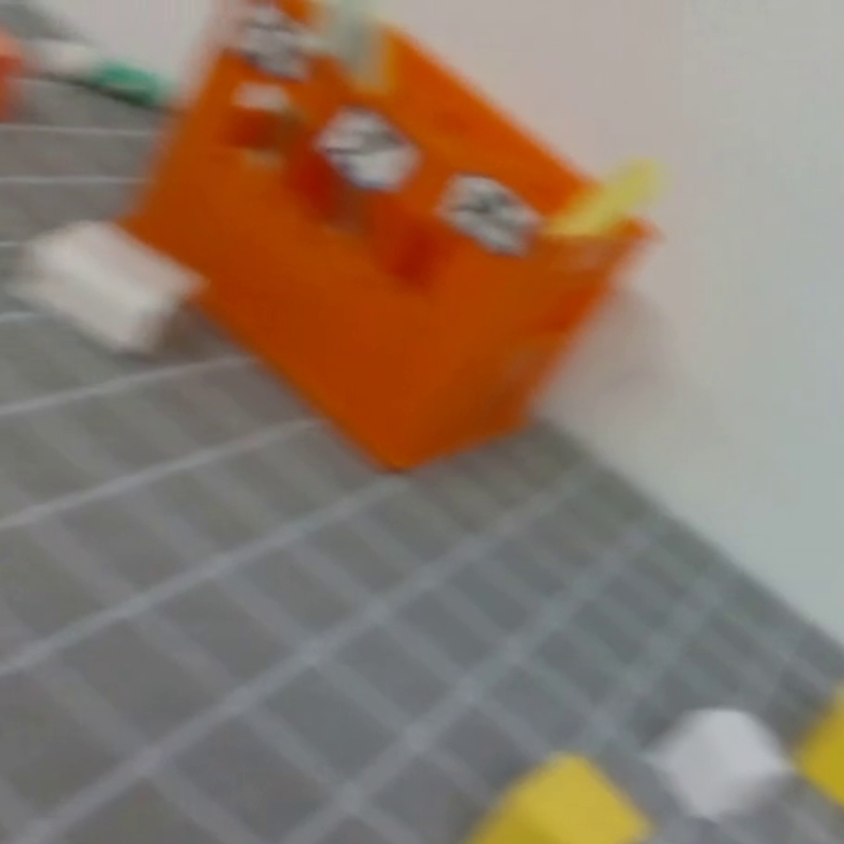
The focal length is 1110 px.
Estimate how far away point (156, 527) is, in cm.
35.9
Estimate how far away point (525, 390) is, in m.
0.55
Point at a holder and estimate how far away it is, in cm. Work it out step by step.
Pixel: (390, 279)
Endpoints: (195, 97), (548, 371)
Size in the image = √((548 - 195)² + (371 - 97)²) = 447 px
Actual size ≈ 20.0 cm
Distance = focal length · actual size / size in the image = 1110 · 20.0 / 447 = 49.7 cm
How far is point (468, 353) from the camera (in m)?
0.47
